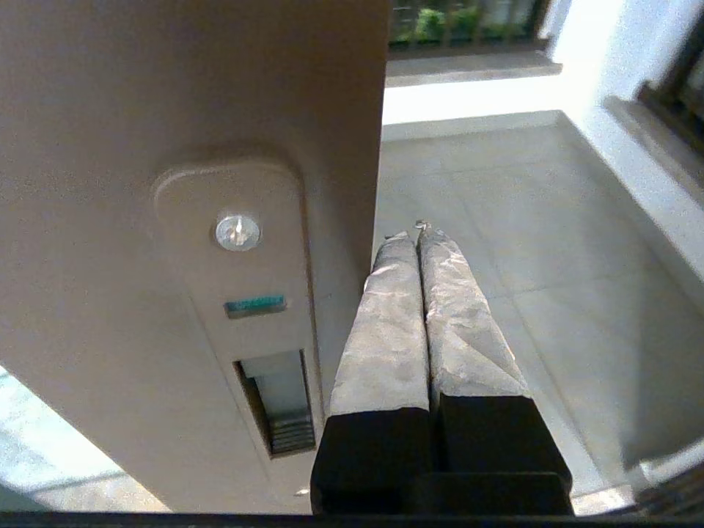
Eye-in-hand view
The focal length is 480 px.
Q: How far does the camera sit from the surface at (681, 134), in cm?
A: 153.2 cm.
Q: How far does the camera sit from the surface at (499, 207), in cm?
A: 165.5 cm.
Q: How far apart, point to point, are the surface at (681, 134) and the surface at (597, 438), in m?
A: 1.040 m.
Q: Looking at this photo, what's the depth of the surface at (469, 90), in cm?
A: 179.5 cm.
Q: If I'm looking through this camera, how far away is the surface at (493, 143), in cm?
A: 183.6 cm.
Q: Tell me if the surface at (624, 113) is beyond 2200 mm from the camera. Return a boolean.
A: False
